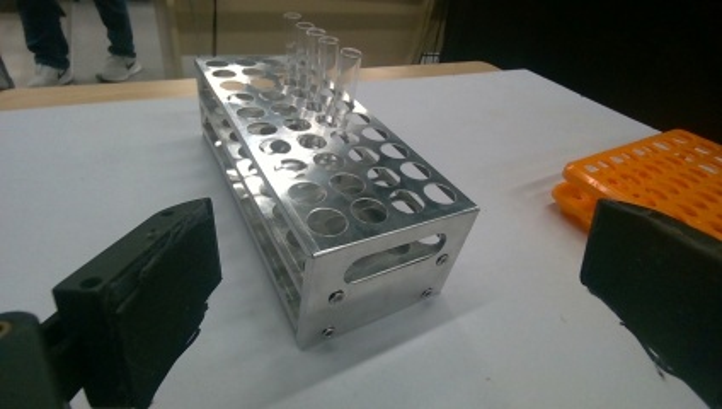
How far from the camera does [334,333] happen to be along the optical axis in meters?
0.207

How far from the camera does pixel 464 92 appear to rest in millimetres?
562

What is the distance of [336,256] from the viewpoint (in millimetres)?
167

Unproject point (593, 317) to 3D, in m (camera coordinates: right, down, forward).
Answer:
(0.159, 0.078, 0.251)

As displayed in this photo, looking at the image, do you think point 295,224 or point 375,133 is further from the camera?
point 375,133

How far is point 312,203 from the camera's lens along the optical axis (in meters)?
0.184

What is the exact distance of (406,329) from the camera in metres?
0.221

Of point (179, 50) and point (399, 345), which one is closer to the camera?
point (399, 345)

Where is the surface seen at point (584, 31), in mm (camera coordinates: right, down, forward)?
(731, -564, 1194)

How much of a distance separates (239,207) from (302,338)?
0.110 metres

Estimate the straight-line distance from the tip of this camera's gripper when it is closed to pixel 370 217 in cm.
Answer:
7.5

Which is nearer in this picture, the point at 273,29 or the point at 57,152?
the point at 57,152

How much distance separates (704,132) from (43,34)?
247.6 cm

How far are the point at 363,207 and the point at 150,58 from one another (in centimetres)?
262.0

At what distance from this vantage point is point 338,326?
20.5 centimetres

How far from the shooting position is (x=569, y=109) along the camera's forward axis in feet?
1.881

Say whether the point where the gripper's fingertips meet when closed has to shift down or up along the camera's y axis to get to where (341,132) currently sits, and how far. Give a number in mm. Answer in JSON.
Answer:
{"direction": "up", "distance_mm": 50}

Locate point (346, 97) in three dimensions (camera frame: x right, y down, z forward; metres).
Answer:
(-0.011, -0.084, 0.291)

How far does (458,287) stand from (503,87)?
0.466 m

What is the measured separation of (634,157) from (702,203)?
70 millimetres

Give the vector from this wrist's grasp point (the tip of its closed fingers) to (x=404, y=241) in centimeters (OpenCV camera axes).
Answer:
(1.2, 1.6, 7.4)

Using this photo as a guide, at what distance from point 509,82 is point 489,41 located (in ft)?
3.264

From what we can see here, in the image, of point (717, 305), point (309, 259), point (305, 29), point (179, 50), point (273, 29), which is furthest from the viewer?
point (273, 29)

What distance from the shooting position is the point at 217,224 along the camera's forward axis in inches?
10.47

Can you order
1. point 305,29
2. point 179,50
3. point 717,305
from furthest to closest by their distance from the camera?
point 179,50, point 305,29, point 717,305

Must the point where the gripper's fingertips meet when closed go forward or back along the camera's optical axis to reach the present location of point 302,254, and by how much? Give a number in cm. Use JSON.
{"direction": "forward", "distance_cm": 7.0}

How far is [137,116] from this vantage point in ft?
1.196
